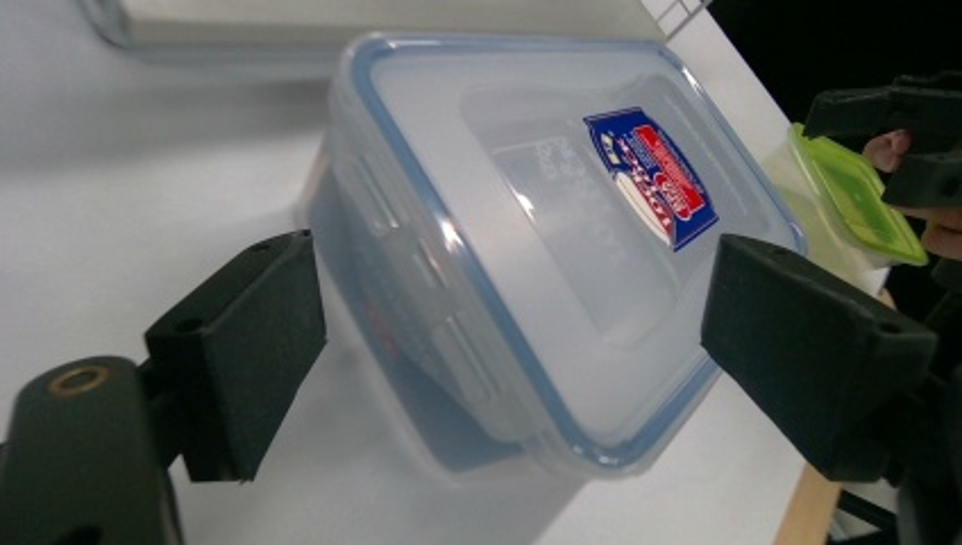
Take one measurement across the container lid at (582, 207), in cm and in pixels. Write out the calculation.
Physical span ~ 12.2 cm
Edge pixels: (470, 38), (704, 389)
Span in the image = sqrt((704 - 470)**2 + (389 - 38)**2) = 422 px
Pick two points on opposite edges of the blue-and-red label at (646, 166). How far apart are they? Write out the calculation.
Physical span ~ 5.3 cm
Edge pixels: (607, 114), (697, 234)
Span in the image = sqrt((697 - 607)**2 + (234 - 114)**2) = 150 px
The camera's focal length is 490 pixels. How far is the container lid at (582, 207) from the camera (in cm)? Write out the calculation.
Depth = focal length * physical span / span in the image = 490 * 12.2 / 422 = 14.2 cm
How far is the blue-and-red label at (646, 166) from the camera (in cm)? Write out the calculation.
Depth = focal length * physical span / span in the image = 490 * 5.3 / 150 = 17.3 cm
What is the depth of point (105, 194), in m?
0.14
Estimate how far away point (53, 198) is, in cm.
12.9
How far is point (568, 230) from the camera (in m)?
0.14
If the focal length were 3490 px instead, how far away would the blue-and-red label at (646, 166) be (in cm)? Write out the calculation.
Depth = focal length * physical span / span in the image = 3490 * 5.3 / 150 = 123.3 cm
